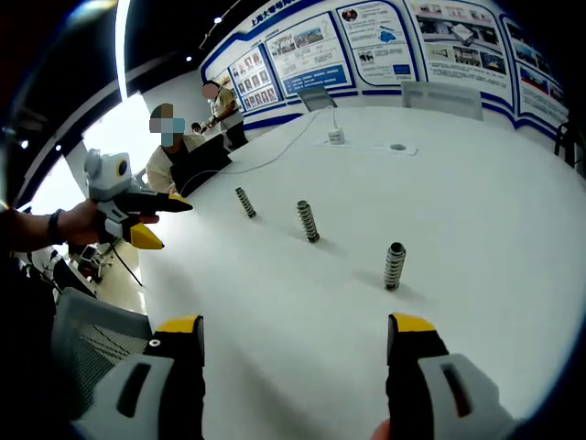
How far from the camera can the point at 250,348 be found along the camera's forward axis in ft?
0.533

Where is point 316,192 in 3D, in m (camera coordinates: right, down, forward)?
(0.034, -0.060, 0.335)

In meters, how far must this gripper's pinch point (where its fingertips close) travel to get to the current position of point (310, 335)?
0.053

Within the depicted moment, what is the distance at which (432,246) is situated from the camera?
18.4cm

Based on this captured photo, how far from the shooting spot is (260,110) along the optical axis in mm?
2939

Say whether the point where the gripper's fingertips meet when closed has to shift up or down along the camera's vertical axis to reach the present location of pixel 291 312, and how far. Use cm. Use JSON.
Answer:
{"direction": "down", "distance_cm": 2.5}

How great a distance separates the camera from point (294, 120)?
95.8 centimetres

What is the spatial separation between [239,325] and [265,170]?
1.323ft

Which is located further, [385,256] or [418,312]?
[385,256]

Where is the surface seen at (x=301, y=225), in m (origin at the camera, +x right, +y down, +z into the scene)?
(0.007, -0.003, 0.282)

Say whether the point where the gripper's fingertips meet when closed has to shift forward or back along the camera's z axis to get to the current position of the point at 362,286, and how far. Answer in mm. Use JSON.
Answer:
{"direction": "forward", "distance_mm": 56}

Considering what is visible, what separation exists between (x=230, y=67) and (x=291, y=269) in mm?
4024

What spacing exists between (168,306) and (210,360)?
12.9cm

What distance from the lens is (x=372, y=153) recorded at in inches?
15.55

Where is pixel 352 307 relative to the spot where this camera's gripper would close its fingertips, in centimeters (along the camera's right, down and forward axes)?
(5.0, 1.6, 4.3)

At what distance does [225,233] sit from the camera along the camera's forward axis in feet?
1.069

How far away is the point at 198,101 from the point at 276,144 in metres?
4.490

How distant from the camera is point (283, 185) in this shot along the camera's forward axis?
392mm

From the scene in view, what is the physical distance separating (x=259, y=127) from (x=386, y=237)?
3.682 metres

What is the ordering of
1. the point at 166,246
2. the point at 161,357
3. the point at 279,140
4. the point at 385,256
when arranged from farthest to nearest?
1. the point at 279,140
2. the point at 166,246
3. the point at 385,256
4. the point at 161,357

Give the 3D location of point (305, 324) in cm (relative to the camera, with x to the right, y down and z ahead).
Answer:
(0.8, 9.5, 16.9)

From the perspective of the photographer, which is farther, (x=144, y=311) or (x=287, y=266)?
(x=144, y=311)

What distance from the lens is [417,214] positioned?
0.745 feet

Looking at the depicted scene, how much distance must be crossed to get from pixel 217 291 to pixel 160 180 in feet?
2.611

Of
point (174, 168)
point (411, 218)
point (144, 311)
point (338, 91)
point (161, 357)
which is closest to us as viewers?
point (161, 357)

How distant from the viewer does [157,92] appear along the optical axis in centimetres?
265.8
